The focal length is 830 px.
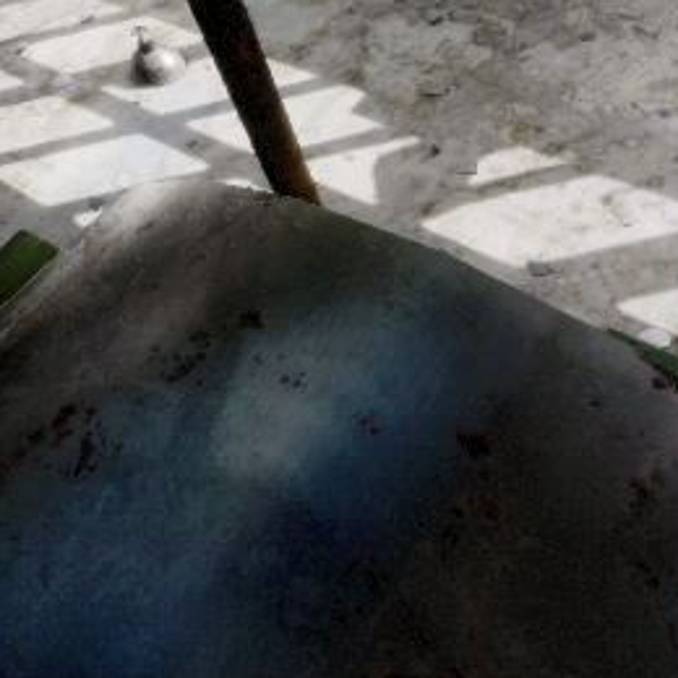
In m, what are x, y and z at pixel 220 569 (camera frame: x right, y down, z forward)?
(-0.16, 0.32, 1.24)

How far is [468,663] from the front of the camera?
1.12 metres

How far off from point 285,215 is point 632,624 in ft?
3.07

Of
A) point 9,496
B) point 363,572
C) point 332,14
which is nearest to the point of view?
point 363,572

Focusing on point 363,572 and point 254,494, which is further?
point 254,494

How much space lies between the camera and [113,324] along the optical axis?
165cm

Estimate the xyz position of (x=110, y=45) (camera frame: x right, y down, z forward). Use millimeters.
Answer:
(-2374, -3117, 8728)

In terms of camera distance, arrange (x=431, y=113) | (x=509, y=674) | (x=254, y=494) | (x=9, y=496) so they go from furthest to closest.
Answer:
(x=431, y=113), (x=9, y=496), (x=254, y=494), (x=509, y=674)

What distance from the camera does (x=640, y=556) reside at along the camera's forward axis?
117 centimetres

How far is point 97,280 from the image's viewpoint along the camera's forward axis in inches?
70.7

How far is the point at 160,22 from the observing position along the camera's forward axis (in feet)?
28.8

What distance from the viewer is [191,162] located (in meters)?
7.41

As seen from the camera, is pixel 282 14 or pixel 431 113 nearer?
pixel 431 113

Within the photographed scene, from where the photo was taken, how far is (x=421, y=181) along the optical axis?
21.8 ft

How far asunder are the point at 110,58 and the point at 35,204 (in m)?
2.00

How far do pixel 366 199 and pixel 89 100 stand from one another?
3.35m

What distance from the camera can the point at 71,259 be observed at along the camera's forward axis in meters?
2.03

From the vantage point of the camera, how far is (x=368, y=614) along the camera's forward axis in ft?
3.85

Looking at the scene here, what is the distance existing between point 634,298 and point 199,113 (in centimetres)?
440

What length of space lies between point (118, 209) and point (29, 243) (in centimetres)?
169

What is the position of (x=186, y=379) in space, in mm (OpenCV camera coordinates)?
(-253, 60, 1461)

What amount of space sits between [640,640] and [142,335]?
97 centimetres

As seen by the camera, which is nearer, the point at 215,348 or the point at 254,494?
the point at 254,494
